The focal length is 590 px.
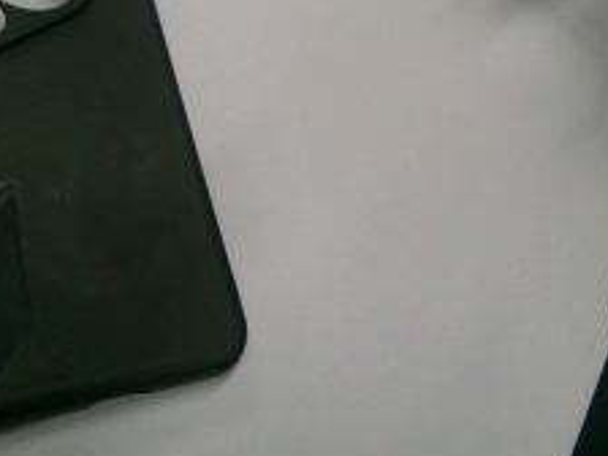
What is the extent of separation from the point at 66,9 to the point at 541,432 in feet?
0.685

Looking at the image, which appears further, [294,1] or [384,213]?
[294,1]

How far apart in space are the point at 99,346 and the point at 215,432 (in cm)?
4.0

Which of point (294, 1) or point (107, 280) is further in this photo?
point (294, 1)

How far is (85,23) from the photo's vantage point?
0.592ft

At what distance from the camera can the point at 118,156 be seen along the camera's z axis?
166 mm

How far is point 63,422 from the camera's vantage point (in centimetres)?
14.1

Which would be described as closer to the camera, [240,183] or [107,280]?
[107,280]

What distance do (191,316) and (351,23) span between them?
0.519ft

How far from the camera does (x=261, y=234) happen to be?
0.190m

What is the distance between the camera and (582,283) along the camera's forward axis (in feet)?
0.816

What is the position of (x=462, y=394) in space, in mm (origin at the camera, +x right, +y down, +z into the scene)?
(51, 54, 199)

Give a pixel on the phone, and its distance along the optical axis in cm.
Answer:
[61, 164], 15.7 cm

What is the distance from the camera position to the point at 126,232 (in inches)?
6.23

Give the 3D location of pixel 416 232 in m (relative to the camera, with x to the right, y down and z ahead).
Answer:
(0.041, 0.001, 0.220)

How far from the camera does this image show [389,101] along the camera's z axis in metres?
0.244

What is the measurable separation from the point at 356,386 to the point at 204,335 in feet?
0.174

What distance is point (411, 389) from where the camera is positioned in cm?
19.1
